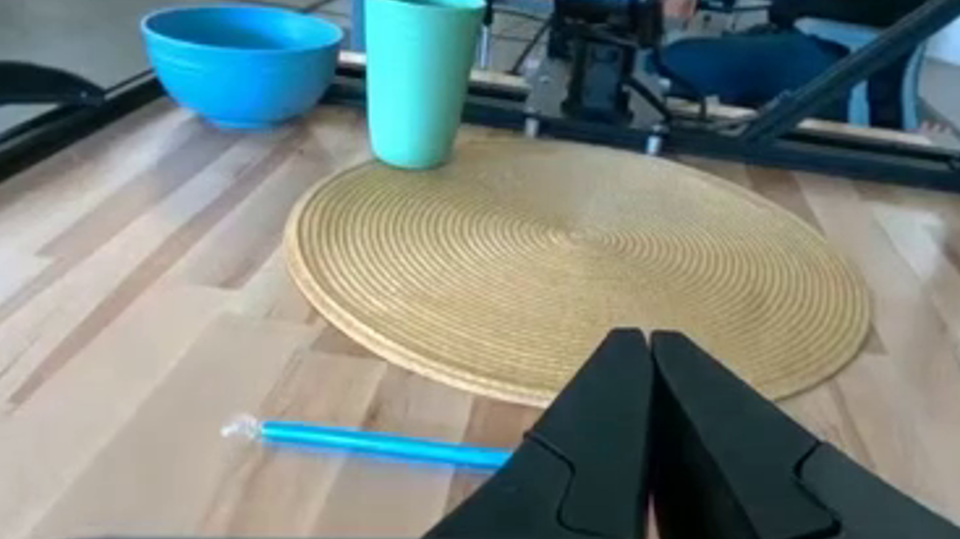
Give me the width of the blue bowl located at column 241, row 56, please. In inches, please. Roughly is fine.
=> Probably around 5 inches.
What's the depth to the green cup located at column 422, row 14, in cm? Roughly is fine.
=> Maybe 58 centimeters.
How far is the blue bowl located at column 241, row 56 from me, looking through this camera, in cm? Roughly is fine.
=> Roughly 62 centimeters from the viewpoint.
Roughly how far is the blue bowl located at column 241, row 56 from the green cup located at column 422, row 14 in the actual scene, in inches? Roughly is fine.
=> About 6 inches apart.
